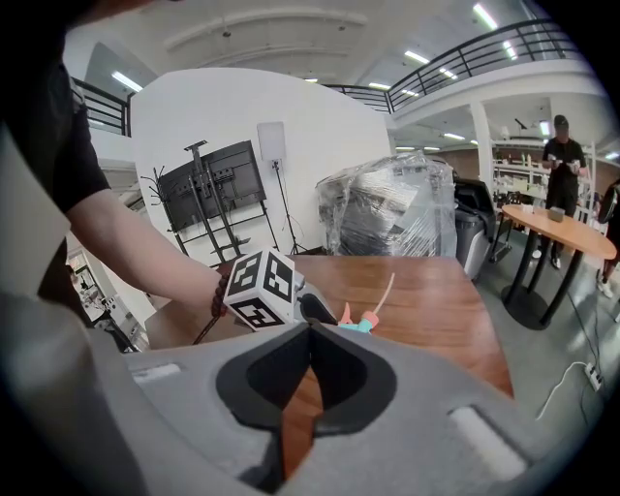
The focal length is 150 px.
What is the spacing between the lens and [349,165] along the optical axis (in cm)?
175.8

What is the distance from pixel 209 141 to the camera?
4.033 ft

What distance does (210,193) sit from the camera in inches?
49.19

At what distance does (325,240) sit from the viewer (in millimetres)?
1772

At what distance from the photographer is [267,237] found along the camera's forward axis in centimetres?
171.7

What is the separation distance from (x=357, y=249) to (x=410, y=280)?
0.356 m

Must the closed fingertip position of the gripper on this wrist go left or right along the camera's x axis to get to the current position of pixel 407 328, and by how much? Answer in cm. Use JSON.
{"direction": "right", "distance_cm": 17.9}

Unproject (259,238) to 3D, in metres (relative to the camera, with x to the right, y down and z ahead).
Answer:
(-0.624, -0.108, 1.689)

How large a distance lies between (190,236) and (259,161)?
117.0 cm

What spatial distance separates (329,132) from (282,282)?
2075 millimetres

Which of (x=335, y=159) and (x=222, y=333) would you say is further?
(x=335, y=159)

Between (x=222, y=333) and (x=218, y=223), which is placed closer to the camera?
(x=222, y=333)

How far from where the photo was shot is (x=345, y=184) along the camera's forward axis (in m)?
0.511

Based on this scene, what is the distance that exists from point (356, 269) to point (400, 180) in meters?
0.373

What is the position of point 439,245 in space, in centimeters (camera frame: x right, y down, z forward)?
(62.2, -1.1, 58.2)

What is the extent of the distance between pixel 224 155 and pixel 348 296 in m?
1.701

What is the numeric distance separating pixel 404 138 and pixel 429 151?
1.406 m

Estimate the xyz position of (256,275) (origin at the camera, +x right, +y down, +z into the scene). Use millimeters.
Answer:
(-57, 28, 144)

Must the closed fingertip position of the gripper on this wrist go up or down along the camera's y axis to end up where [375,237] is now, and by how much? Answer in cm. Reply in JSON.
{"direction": "up", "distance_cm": 9.4}

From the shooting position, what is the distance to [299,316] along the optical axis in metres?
0.199

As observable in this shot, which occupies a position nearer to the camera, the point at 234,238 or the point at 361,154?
the point at 234,238

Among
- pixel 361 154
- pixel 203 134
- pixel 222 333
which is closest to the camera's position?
pixel 222 333

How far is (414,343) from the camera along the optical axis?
7.41 inches

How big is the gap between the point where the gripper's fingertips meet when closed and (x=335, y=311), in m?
0.222

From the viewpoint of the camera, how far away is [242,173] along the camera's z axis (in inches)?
52.51

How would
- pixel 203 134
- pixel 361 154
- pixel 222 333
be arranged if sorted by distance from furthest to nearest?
pixel 361 154 > pixel 203 134 > pixel 222 333

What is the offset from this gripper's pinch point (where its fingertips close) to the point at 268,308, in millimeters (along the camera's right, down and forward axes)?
(-37, 9, 34)
